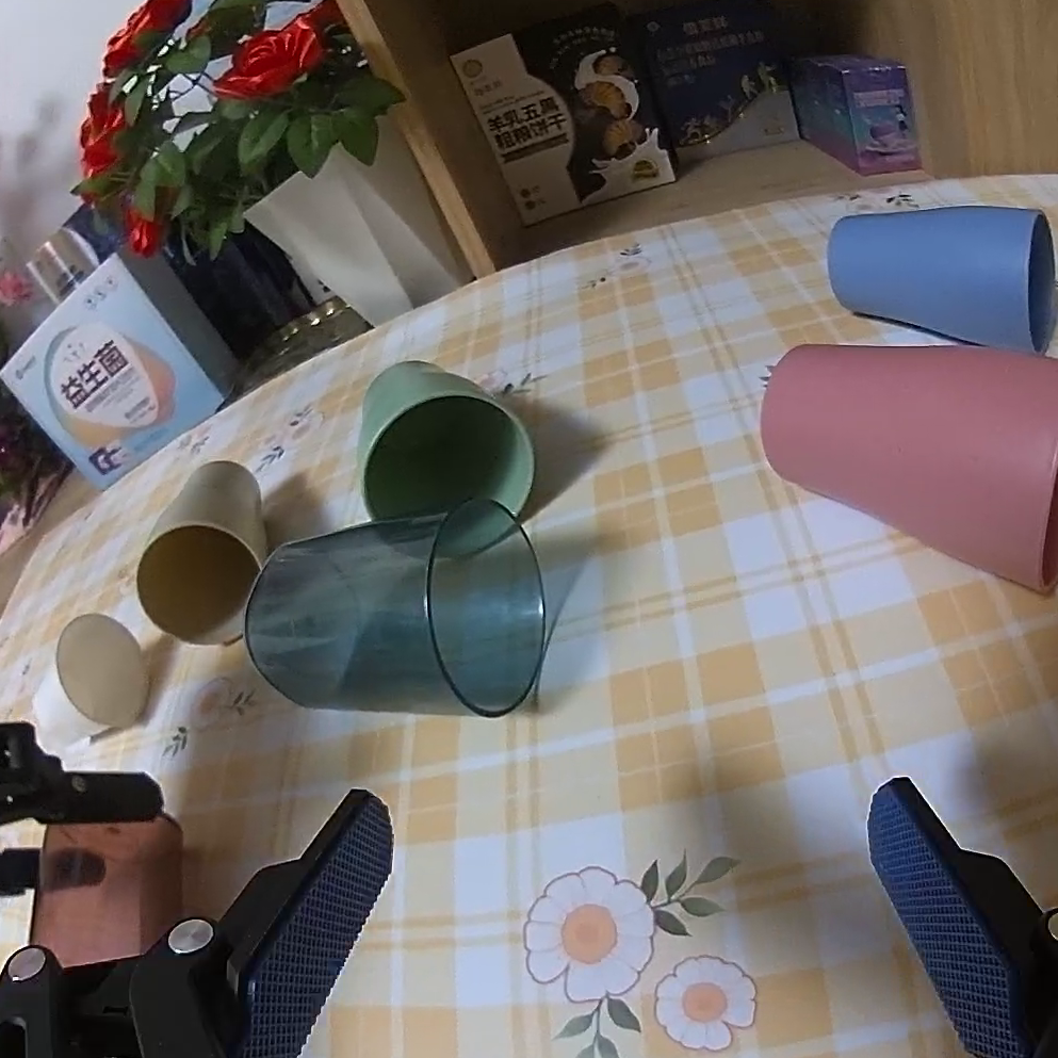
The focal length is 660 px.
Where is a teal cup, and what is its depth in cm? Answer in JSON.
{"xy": [424, 613], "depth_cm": 17.8}
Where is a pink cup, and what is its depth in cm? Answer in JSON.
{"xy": [969, 449], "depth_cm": 15.9}
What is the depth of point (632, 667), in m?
0.219
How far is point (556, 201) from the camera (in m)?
0.598
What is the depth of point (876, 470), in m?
0.192
